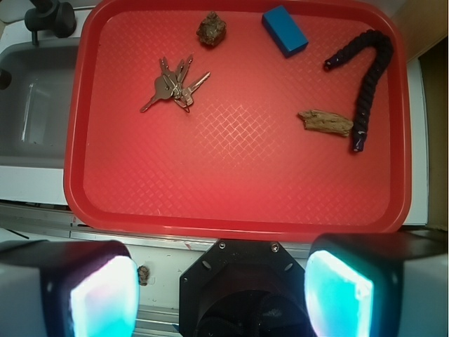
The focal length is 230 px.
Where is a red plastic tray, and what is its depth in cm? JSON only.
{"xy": [231, 203], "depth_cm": 27.6}
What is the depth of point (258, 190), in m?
0.277
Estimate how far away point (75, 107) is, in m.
0.271
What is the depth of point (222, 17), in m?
0.289
